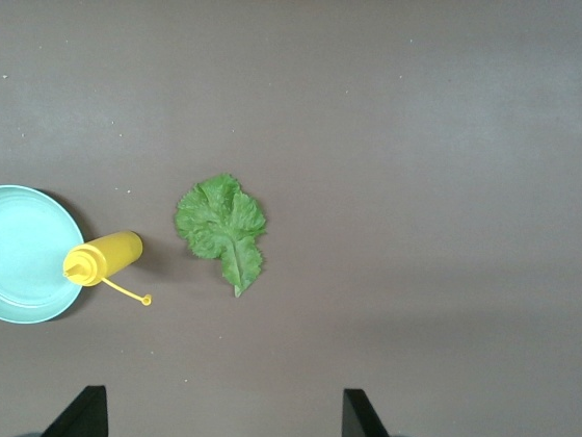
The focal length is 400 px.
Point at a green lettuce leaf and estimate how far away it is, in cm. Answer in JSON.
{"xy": [218, 219], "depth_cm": 55.7}
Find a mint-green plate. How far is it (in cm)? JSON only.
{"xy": [10, 236], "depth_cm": 57.6}
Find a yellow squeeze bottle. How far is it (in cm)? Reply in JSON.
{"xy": [97, 259], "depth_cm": 43.5}
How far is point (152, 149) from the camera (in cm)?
55.4
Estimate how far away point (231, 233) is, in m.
0.559
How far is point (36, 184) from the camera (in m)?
0.567
